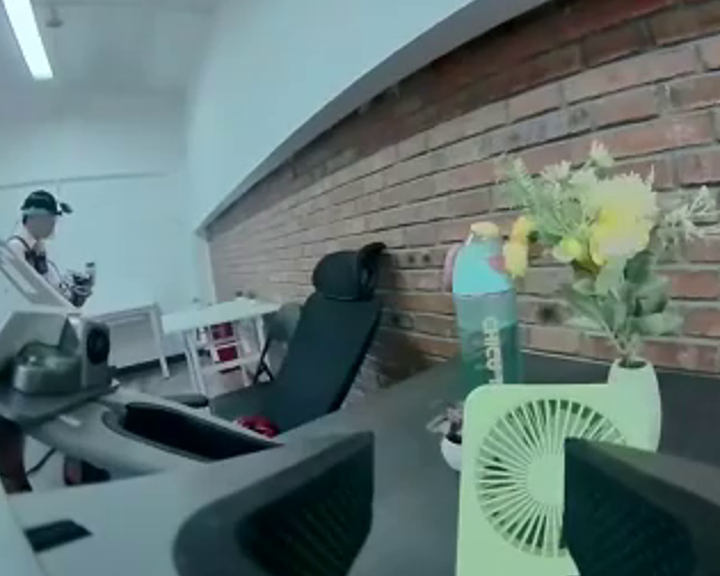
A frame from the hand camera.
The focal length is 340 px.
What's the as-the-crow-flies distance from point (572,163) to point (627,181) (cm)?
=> 31.7 centimetres
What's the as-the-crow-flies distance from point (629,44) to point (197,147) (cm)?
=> 341.4 centimetres
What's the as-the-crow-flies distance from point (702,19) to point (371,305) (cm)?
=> 85.3 centimetres
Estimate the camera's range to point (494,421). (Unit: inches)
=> 8.9 inches
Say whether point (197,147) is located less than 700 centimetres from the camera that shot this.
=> yes
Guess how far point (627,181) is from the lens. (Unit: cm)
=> 23.4 centimetres
